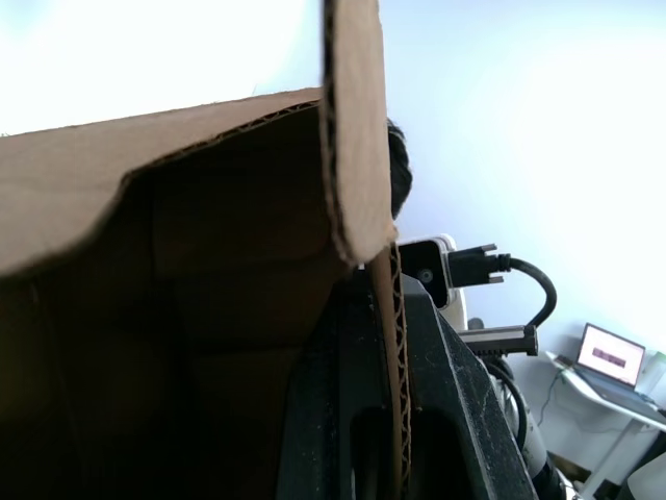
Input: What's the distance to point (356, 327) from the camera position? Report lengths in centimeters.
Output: 7.0
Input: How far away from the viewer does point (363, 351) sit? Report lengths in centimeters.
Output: 6.6
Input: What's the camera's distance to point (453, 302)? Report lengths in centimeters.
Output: 23.1
